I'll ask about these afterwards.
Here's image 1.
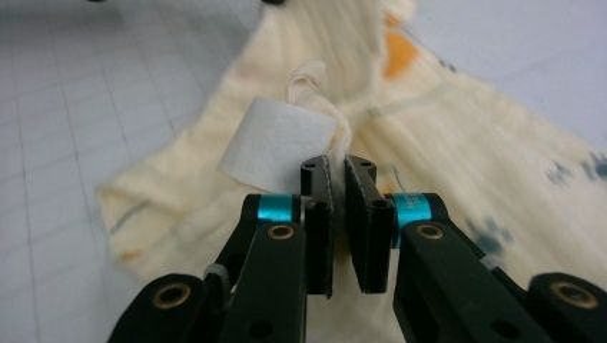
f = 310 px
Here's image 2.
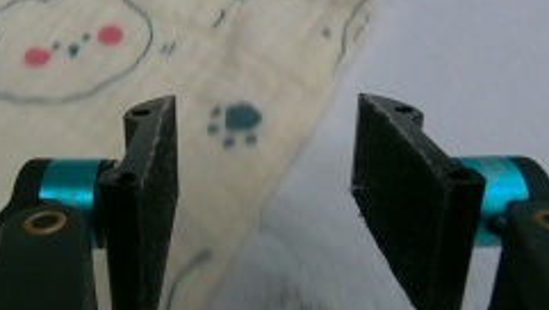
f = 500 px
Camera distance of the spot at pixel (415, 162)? Roughly 8.1 cm
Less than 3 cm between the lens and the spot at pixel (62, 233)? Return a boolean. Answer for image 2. False
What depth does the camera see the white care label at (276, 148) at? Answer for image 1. Roughly 14.3 cm
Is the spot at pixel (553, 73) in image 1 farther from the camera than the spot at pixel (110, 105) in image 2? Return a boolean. True
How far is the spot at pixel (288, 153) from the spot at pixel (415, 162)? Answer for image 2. Roughly 6.2 cm
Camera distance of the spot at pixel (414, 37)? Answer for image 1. Roughly 22.2 cm
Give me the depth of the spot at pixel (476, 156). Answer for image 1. Roughly 16.5 cm
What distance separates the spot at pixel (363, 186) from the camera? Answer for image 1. Roughly 8.8 cm
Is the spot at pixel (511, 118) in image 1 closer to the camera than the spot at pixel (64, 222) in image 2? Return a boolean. False
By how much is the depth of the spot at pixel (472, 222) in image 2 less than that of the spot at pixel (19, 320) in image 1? 4.3 cm
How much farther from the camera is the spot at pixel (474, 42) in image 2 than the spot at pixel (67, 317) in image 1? 5.0 cm
